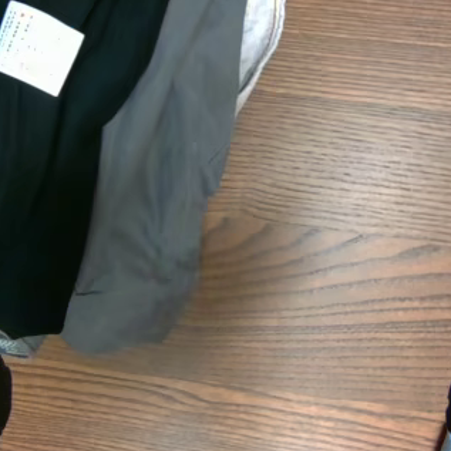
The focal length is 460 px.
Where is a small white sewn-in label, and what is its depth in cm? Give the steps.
Location: (36, 47)
Edge pixels: (20, 81), (48, 15)
Span in the image = √((48 - 20)² + (81 - 15)²) = 72 px
Real span ≈ 2.7 cm
Distance from the camera = focal length × real span / span in the image = 460 × 2.7 / 72 = 17.2 cm
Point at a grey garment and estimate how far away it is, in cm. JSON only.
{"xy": [168, 131], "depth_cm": 23.7}
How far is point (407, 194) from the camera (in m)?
0.318
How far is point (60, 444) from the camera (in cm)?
34.2
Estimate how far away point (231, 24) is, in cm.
23.5
